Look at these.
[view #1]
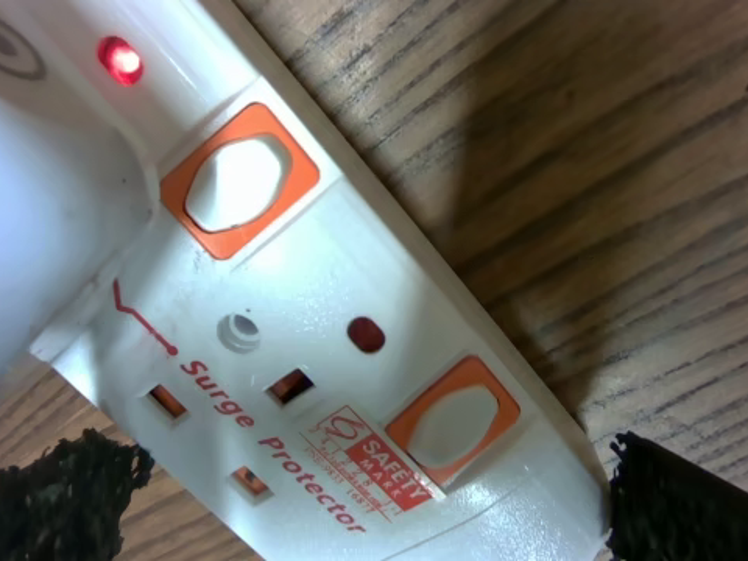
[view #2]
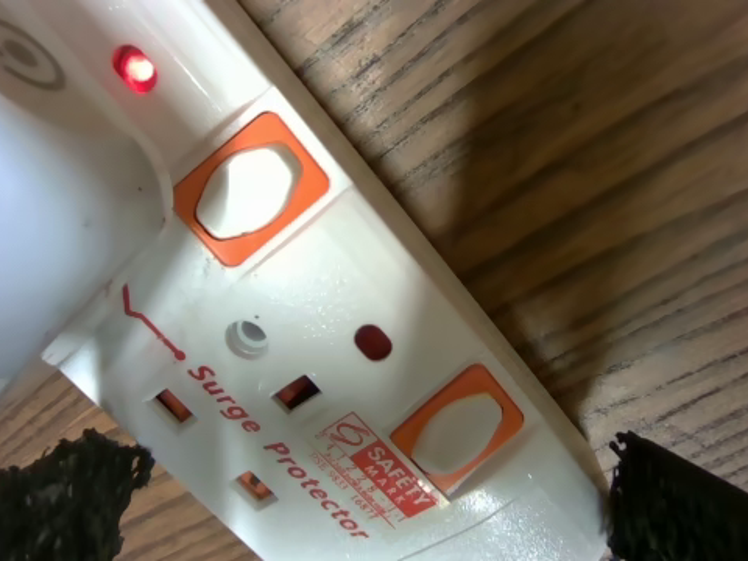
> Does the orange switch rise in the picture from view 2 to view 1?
no
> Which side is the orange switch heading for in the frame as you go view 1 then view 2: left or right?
left
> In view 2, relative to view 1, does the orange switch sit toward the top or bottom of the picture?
top
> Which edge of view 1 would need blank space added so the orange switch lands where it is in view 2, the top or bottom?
bottom
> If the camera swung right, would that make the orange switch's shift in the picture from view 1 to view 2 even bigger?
yes
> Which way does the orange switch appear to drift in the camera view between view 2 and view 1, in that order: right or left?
right
